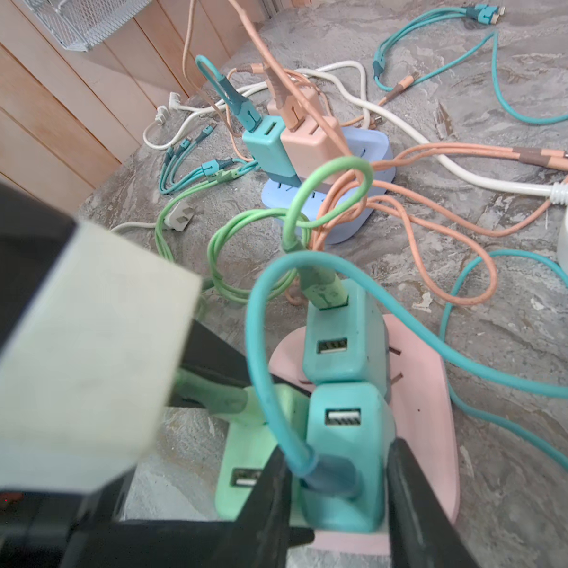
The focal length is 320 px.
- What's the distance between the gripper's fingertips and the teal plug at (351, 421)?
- 14 millimetres
